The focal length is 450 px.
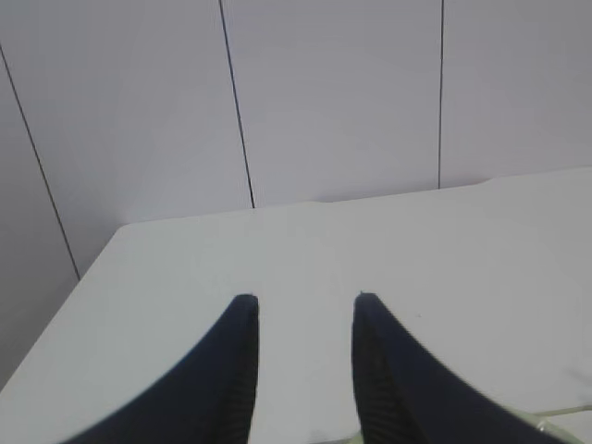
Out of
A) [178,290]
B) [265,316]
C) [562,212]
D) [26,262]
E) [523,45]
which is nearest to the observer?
[265,316]

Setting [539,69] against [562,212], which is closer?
[562,212]

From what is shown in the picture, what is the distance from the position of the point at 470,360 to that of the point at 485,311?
94 mm

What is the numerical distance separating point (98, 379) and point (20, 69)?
61.3 cm

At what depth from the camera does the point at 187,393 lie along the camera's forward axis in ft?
0.244

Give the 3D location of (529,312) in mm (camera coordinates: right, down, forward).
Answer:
(285, 129, 562)

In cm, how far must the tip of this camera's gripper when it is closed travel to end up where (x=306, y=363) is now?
42.7

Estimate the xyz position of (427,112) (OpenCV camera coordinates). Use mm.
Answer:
(262, -189, 912)

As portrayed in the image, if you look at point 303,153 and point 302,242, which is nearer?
point 302,242

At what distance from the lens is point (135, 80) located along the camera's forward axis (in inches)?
33.92

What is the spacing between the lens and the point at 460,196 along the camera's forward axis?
0.914 m

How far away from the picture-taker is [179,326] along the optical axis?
61.7cm

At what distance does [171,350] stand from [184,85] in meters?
0.510

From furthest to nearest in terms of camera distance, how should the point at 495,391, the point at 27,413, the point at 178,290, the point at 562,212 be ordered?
the point at 562,212
the point at 178,290
the point at 27,413
the point at 495,391

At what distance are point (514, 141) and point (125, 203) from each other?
0.822 meters

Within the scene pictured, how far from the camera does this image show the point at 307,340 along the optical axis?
0.559 meters

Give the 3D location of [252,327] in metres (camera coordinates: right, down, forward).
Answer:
(-0.010, 0.027, 0.101)

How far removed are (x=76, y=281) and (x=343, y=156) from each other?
2.150 ft

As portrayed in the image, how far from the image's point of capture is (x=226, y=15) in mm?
821

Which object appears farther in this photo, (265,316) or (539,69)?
(539,69)

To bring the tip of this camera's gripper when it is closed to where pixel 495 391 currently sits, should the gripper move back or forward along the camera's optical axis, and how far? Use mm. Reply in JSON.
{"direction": "forward", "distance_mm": 334}

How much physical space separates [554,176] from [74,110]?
0.974m

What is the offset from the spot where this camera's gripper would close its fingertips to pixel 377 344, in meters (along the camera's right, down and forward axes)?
(0.014, -0.004, -0.030)

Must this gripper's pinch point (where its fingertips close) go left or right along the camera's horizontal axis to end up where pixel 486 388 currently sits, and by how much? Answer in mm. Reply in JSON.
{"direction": "right", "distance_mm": 188}

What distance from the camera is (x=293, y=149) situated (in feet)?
3.058

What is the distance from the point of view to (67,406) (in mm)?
503

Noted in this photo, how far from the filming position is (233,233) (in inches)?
34.47
